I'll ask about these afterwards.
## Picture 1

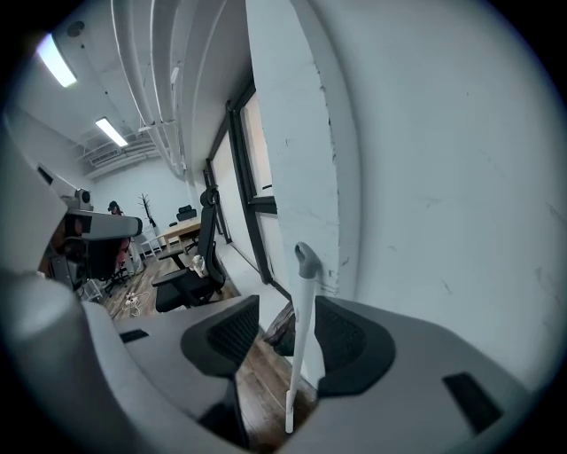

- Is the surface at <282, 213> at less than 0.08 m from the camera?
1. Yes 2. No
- 2
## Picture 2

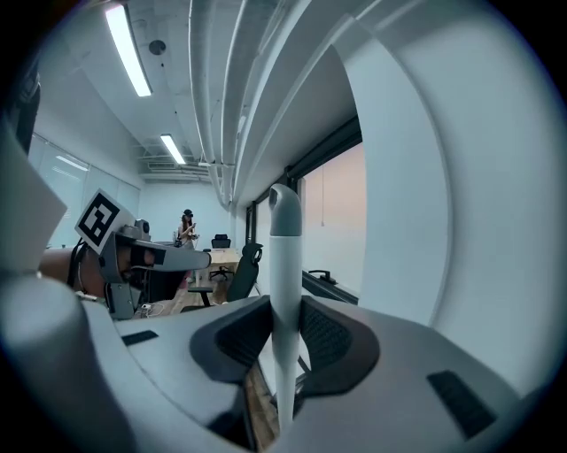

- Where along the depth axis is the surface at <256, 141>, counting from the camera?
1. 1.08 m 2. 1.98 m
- 1
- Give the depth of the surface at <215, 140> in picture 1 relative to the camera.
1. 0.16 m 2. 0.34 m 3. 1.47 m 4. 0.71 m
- 3
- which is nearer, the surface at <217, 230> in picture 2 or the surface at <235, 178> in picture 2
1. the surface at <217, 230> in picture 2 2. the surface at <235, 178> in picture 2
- 2
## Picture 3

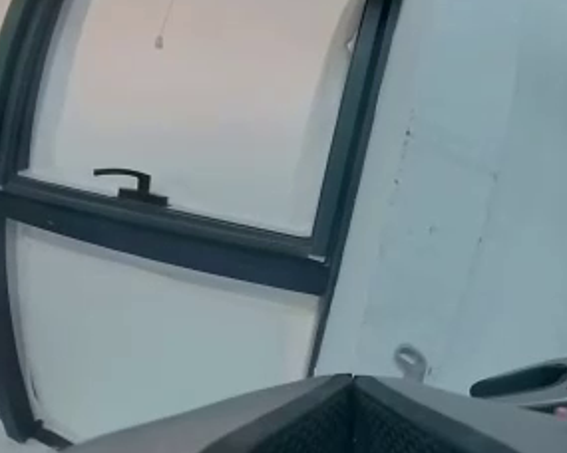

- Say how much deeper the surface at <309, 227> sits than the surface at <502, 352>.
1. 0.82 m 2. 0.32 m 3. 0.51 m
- 2
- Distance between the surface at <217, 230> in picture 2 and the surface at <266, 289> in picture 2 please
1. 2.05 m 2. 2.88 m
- 2
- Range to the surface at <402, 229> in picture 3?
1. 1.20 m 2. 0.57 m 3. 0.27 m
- 3
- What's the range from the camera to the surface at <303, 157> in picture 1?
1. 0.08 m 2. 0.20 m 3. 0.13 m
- 3
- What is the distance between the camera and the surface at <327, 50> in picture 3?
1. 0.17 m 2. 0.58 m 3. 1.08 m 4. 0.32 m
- 2
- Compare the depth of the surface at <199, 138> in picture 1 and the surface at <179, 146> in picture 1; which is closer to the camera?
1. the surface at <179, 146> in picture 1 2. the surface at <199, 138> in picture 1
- 2
